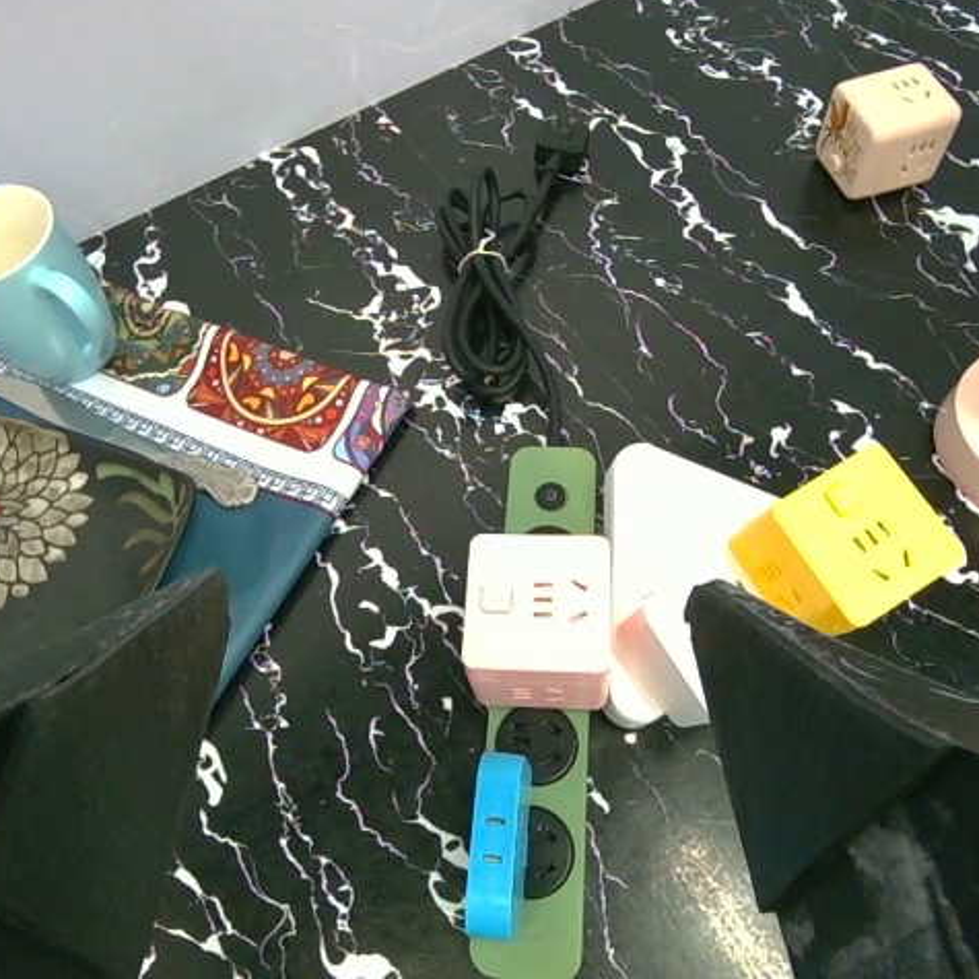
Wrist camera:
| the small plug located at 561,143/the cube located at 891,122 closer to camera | The cube. |
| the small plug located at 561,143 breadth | 0.04 metres. |
